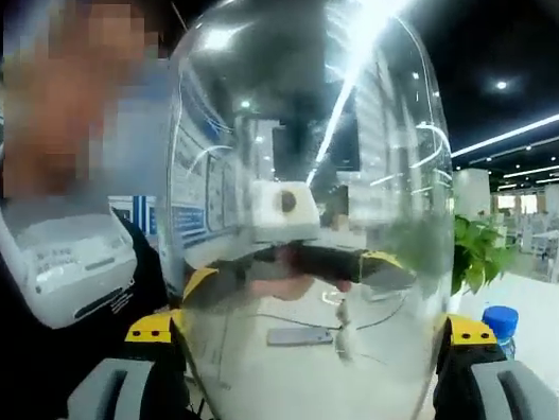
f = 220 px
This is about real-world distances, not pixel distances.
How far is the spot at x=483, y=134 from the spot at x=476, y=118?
~0.61 meters
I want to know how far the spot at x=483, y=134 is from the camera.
~2.61 meters
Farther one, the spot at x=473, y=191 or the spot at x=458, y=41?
the spot at x=473, y=191
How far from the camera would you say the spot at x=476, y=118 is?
~2.30 meters
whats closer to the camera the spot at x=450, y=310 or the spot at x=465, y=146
the spot at x=450, y=310
